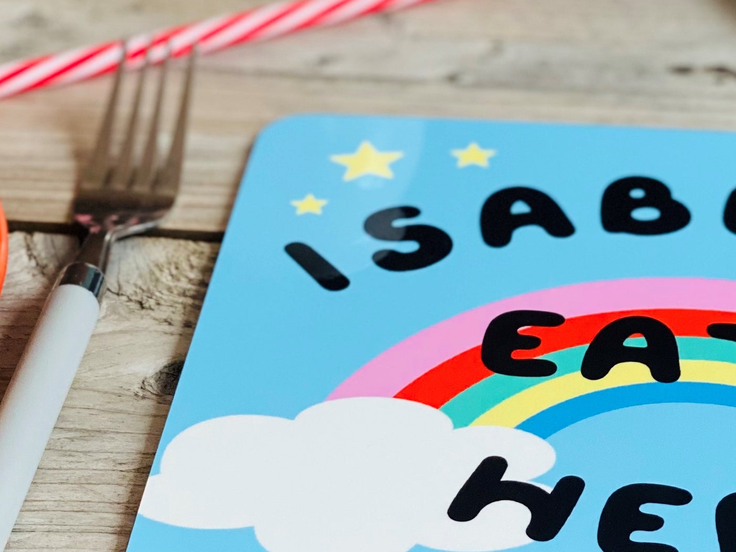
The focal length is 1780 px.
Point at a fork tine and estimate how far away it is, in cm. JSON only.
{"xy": [179, 134], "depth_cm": 48.6}
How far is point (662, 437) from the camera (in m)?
0.40
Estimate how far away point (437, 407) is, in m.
0.40
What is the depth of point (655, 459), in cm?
39.1
